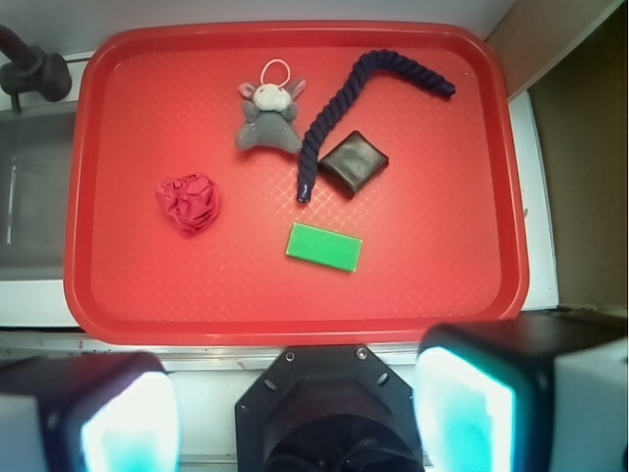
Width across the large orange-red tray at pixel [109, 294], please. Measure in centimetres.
39.8 centimetres
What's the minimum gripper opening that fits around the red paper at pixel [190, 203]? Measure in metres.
0.045 metres
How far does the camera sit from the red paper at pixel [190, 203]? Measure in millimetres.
259 millimetres
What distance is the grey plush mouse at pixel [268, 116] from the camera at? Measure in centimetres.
26.5 centimetres
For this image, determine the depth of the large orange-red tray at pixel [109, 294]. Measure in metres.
0.275 metres
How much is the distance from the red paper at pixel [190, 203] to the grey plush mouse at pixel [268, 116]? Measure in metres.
0.095 metres
